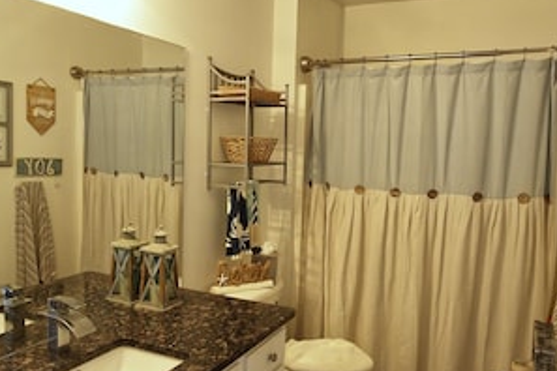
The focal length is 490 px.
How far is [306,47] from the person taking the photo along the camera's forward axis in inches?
117

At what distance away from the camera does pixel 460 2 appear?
10.5 ft

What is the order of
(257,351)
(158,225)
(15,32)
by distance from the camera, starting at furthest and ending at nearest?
(158,225), (257,351), (15,32)

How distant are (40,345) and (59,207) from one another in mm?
465

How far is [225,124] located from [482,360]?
1.87m

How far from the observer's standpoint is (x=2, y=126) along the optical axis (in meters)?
1.43

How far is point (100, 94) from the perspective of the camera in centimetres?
176

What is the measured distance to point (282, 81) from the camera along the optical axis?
114 inches

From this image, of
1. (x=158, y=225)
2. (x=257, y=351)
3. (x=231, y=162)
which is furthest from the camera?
(x=231, y=162)

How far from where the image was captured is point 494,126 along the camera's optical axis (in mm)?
2597

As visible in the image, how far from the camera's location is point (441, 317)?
8.95 feet

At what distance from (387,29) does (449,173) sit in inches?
47.9

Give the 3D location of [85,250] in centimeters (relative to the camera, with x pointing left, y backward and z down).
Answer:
(71, -177, 24)

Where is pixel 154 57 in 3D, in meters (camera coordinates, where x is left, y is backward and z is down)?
(0.50, -1.98, -0.51)

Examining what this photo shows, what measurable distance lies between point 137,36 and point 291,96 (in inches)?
46.3

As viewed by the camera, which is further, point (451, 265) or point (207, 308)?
point (451, 265)

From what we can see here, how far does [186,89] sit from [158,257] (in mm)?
797

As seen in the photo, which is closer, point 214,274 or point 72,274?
point 72,274

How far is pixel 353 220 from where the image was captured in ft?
9.51

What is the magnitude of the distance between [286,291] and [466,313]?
3.37 ft

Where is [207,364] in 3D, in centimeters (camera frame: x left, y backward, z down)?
(21, -139, 52)

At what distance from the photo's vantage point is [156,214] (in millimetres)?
2049
